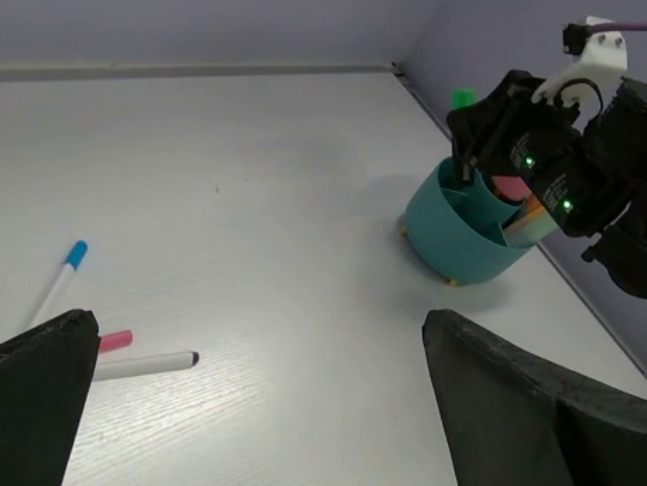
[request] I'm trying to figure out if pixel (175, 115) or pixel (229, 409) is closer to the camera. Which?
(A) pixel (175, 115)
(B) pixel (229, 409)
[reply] B
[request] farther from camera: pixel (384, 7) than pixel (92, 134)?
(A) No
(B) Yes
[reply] B
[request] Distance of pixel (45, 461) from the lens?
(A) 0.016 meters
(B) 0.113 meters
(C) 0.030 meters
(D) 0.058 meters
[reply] B
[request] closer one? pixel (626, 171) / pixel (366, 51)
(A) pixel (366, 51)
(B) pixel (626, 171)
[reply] B
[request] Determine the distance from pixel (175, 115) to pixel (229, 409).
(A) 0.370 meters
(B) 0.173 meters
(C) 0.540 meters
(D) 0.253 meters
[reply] A
